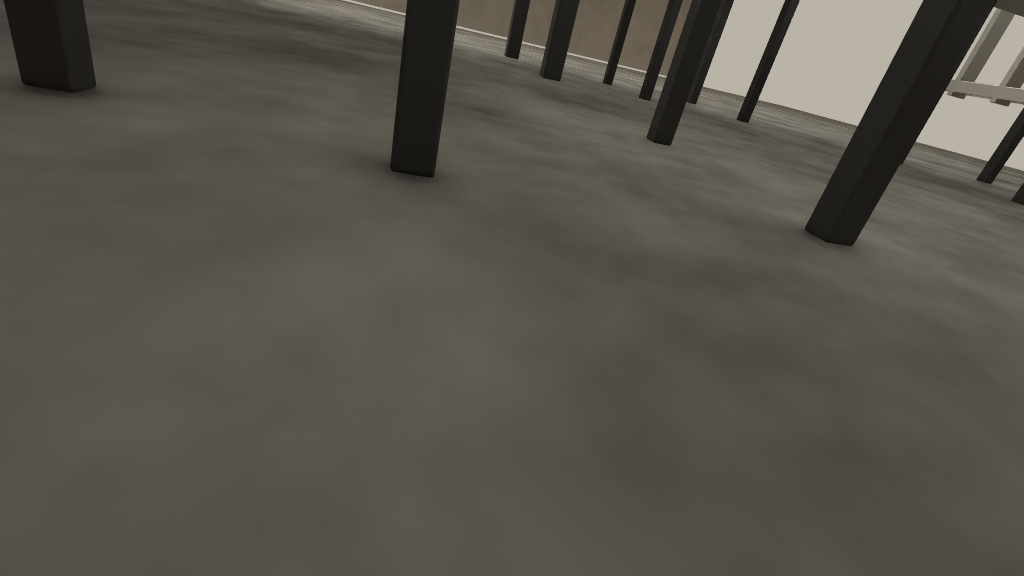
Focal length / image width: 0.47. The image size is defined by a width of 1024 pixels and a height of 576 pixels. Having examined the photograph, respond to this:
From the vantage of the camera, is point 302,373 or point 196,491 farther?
point 302,373

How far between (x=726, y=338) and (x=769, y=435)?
6.3cm

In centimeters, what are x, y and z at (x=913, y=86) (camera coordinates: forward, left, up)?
(36.1, -29.3, 14.7)

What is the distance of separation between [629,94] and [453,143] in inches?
52.43

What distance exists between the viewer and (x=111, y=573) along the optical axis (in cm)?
8.9

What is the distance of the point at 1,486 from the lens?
9.8 centimetres

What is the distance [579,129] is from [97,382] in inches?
25.38

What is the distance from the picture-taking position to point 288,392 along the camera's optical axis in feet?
0.448

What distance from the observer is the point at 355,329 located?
16.8 cm

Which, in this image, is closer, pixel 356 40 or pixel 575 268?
pixel 575 268

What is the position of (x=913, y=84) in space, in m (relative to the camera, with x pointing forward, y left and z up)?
(0.360, -0.293, 0.149)

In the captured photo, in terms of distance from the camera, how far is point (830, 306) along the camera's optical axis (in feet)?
0.941

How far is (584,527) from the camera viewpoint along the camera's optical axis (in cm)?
11.9

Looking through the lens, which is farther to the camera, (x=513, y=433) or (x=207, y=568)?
(x=513, y=433)

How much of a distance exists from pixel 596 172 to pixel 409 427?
380 millimetres

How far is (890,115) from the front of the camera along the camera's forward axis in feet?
1.226

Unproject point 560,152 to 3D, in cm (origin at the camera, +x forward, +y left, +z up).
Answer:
(51.5, -5.1, 14.1)

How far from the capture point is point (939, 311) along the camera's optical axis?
322 millimetres

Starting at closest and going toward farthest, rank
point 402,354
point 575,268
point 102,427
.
point 102,427 → point 402,354 → point 575,268

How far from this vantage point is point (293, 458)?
11.8 cm

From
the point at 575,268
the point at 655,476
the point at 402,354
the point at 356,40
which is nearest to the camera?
the point at 655,476

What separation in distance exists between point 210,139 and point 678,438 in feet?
1.051

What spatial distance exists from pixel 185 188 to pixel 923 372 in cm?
36.5
